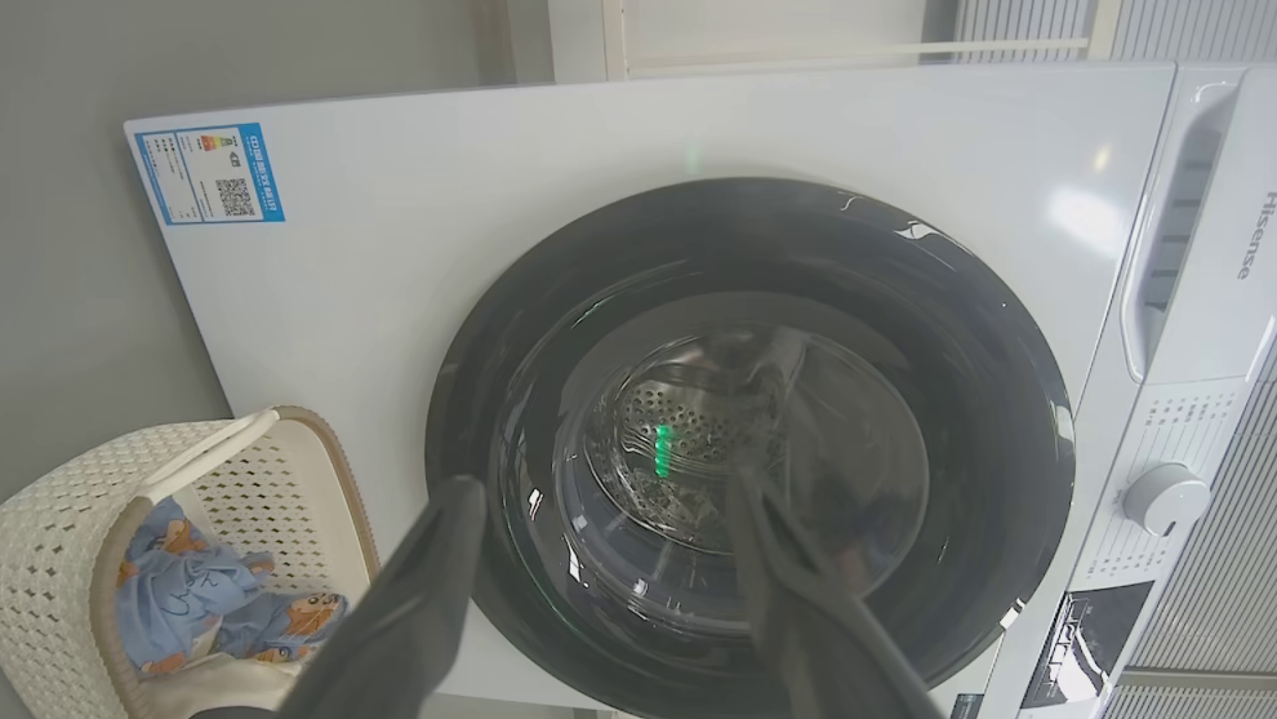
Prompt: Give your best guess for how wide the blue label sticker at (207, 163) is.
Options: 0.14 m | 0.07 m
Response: 0.07 m

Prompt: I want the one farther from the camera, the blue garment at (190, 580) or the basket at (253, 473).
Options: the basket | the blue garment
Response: the basket

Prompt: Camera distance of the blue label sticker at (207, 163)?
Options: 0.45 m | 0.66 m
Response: 0.45 m

